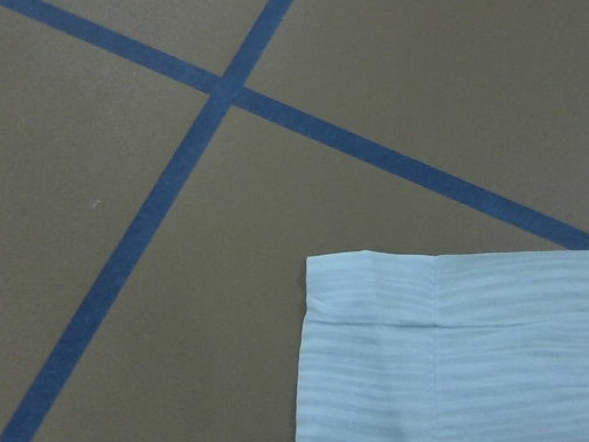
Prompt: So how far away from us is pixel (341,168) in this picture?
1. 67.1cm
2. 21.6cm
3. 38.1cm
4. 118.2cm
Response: 2. 21.6cm

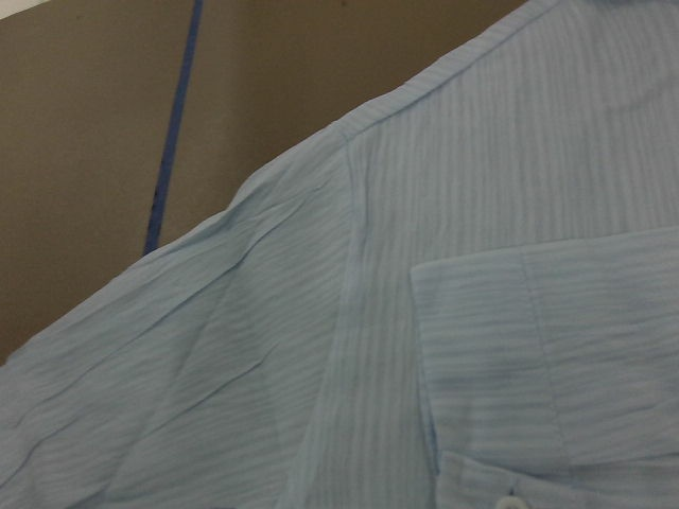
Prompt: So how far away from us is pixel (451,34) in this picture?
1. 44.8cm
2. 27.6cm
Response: 2. 27.6cm

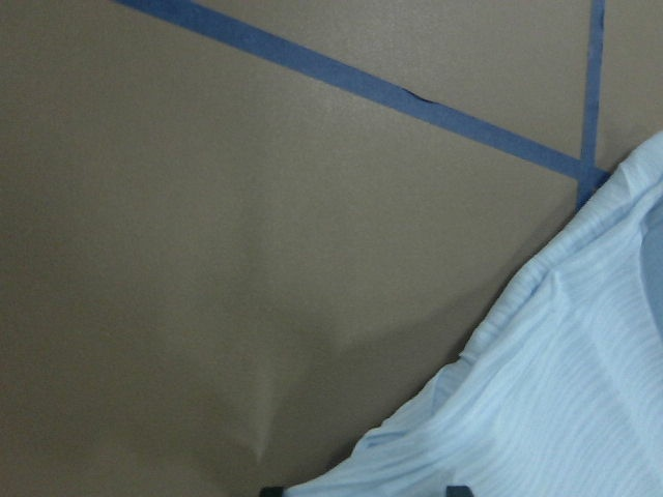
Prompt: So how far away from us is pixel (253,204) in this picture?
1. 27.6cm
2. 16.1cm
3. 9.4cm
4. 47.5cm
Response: 2. 16.1cm

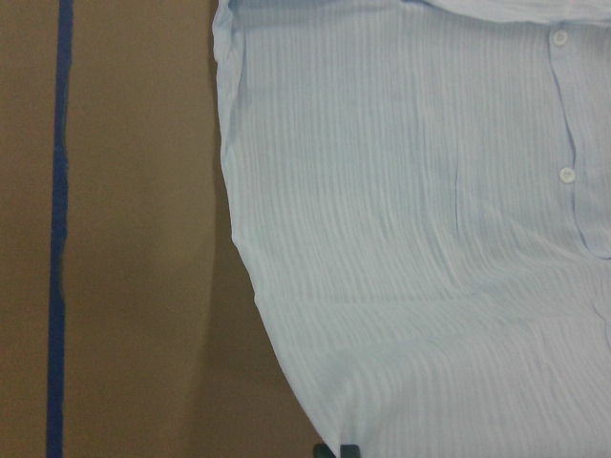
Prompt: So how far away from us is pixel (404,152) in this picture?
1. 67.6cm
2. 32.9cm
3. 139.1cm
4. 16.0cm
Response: 2. 32.9cm

